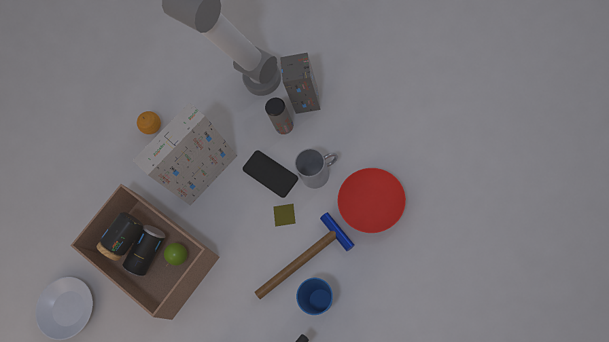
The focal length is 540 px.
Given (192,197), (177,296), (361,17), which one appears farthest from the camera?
(361,17)

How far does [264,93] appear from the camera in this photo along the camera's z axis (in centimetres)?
155.2

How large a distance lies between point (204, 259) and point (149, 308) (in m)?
0.174

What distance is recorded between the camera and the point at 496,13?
60.23 inches

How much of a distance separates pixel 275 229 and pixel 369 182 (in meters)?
0.278

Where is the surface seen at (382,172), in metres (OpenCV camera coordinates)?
(0.203, 0.004, 1.407)

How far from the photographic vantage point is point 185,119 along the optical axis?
1.264 metres

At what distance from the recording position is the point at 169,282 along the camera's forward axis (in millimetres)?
1428

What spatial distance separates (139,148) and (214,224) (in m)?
0.336

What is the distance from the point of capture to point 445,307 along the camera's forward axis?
51.30 inches

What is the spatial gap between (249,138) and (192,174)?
0.219 metres

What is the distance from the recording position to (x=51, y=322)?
1439mm

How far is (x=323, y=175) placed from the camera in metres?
1.388

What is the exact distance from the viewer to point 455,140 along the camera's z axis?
1.432 meters

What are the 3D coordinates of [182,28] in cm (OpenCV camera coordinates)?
(-38.1, -44.7, 168.5)

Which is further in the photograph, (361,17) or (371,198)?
(361,17)

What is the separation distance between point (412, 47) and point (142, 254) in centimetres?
93.6

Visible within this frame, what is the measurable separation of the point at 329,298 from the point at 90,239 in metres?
0.651

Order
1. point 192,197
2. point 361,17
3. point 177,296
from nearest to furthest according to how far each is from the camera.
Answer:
point 177,296 < point 192,197 < point 361,17

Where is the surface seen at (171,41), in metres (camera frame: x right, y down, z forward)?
(-0.413, -0.402, 1.675)

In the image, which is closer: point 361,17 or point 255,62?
point 255,62

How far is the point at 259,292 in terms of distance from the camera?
135.9cm

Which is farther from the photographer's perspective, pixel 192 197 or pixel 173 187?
pixel 192 197
